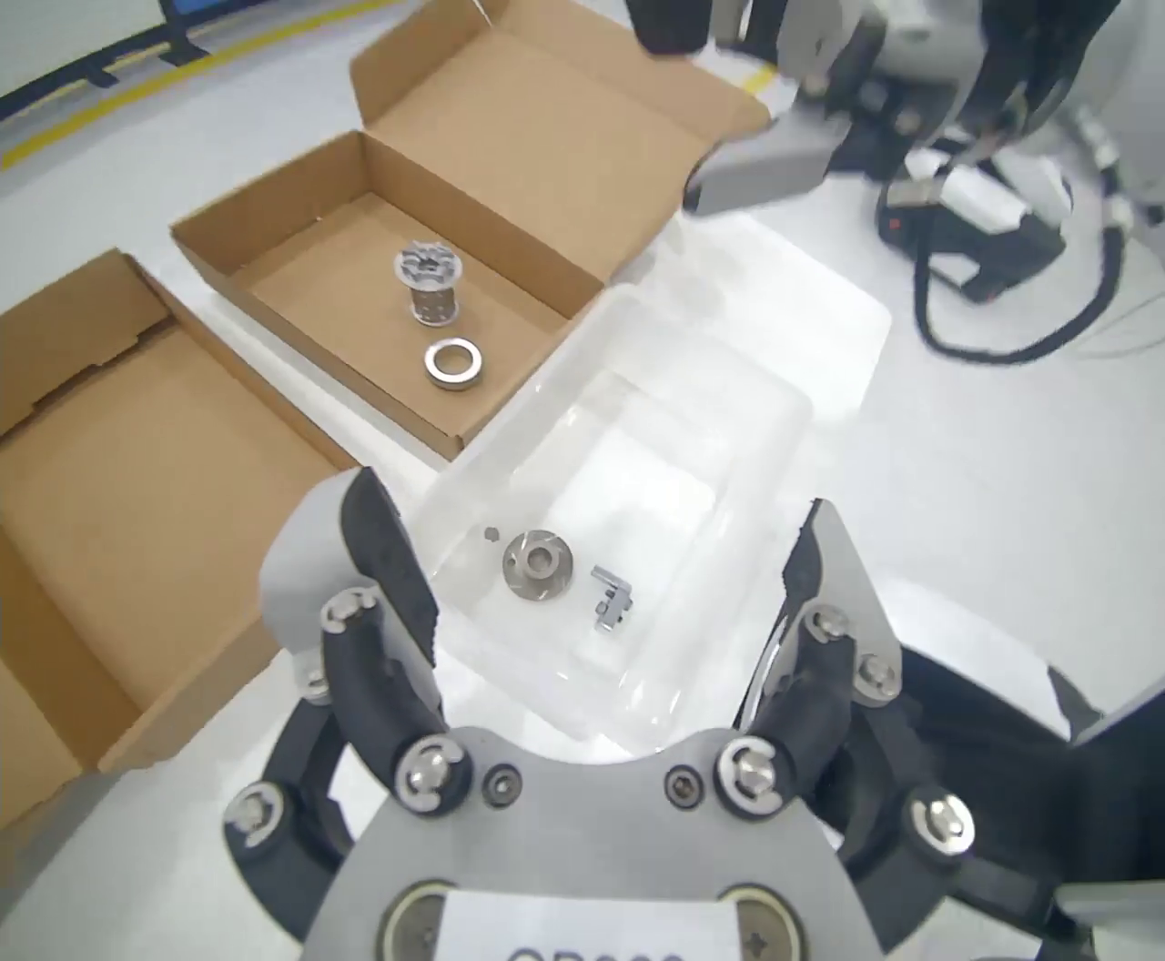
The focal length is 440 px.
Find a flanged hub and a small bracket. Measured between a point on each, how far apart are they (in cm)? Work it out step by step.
Flanged hub: at (537, 565), depth ≈ 34.5 cm
Small bracket: at (612, 601), depth ≈ 34.8 cm
Difference in the image plane ≈ 6.7 cm
Depth difference = 34.8 − 34.5 = 0.3 cm
Straight-line distance = √(difference in the image plane² + depth difference²) = √(6.7² + 0.3²) = 6.7 cm
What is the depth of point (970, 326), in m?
1.335
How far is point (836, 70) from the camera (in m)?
0.132
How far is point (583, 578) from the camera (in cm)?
35.9
